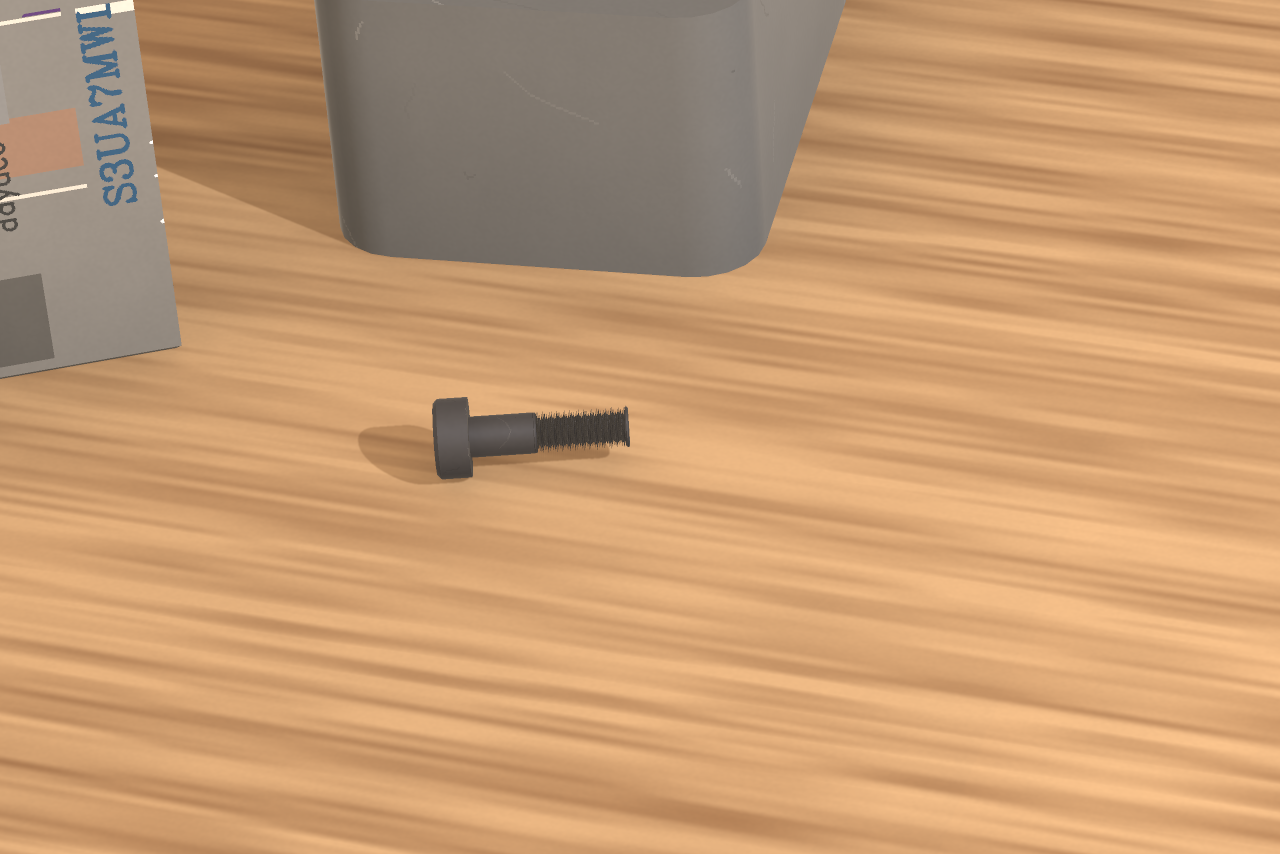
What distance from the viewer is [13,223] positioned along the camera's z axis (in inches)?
26.36

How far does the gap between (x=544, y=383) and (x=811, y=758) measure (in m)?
0.094

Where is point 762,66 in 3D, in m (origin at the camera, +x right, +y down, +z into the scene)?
(0.018, -0.053, 0.688)

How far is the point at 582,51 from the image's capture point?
67.6cm

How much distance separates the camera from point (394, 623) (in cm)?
63.2

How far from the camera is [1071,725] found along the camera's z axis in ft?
1.990

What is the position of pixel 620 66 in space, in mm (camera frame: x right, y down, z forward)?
(-3, -52, 676)

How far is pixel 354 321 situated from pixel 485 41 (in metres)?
0.047

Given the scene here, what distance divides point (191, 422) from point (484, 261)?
0.056m

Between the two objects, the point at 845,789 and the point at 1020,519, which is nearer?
the point at 845,789

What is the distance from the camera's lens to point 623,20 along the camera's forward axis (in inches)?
26.44

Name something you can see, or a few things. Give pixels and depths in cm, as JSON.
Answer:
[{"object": "bolt", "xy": [513, 434], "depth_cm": 65.4}]

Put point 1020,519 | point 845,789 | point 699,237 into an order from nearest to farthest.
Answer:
1. point 845,789
2. point 1020,519
3. point 699,237

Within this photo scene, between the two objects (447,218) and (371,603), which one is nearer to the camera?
(371,603)

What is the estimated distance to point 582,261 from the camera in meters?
0.698

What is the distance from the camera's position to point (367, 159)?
69.6cm

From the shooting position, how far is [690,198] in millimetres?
688
